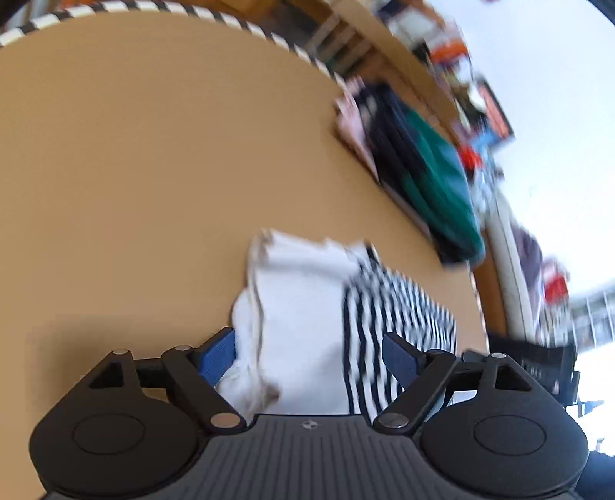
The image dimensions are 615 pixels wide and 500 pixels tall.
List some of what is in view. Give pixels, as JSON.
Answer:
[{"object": "tabletop", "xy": [134, 173]}, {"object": "shirt", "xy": [303, 307]}]

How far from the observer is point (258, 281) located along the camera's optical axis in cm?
18.2

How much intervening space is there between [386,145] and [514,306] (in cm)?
124.2

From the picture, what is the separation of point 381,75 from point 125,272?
868 mm

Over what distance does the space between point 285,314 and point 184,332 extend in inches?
2.61

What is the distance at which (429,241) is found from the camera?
43.4 cm

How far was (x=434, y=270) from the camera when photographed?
1.335ft

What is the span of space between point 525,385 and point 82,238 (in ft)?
0.672

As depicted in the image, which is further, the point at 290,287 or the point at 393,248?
the point at 393,248

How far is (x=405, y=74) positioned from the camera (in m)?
0.655

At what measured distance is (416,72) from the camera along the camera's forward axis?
64.0 centimetres

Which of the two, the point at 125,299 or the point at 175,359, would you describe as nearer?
the point at 175,359

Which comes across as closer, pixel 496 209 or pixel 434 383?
pixel 434 383

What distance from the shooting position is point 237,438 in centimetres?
5.2

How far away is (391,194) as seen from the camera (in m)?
0.386

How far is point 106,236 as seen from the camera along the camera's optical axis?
0.130 metres

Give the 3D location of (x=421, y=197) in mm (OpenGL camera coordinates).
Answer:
(162, 95, -392)

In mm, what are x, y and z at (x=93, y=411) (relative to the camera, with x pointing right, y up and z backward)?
(-55, -37, -49)
